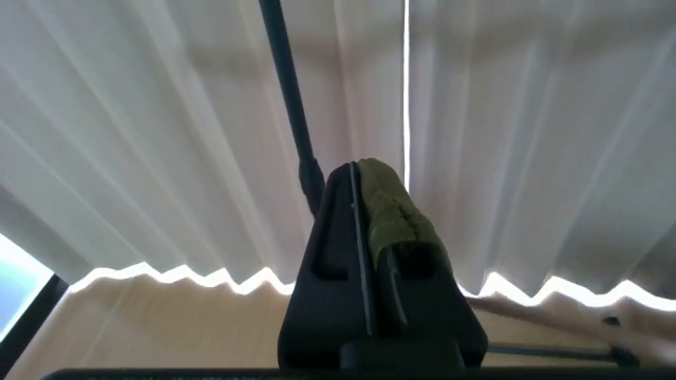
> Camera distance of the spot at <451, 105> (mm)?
655
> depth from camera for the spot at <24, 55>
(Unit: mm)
700
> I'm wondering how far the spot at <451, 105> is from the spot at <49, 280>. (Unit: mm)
1581
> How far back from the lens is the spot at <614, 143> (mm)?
645
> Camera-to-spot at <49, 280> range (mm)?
1339
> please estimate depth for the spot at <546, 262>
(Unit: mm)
930
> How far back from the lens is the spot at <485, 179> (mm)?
756
